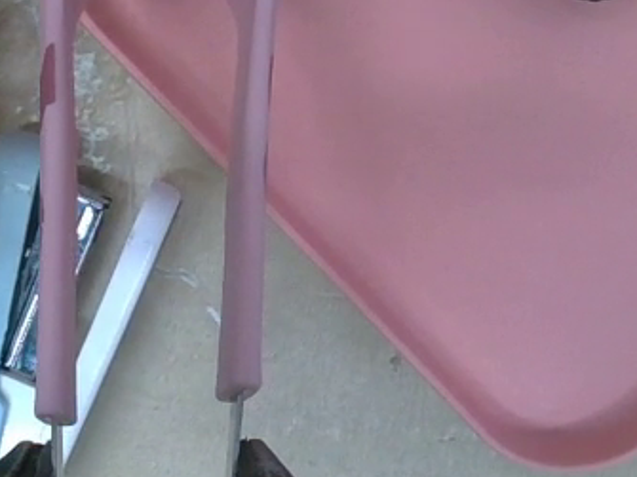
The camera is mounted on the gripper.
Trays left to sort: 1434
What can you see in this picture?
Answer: A smooth tray, two long gripper fingers, a pale flat strip and a partly hidden shiny object lie over a worn surface.
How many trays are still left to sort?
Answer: 1434 trays
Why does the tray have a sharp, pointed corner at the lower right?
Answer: It doesn't; that corner is rounded.
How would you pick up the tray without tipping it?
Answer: Hold it level by opposite edges.
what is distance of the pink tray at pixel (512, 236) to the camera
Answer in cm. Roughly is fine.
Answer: 24
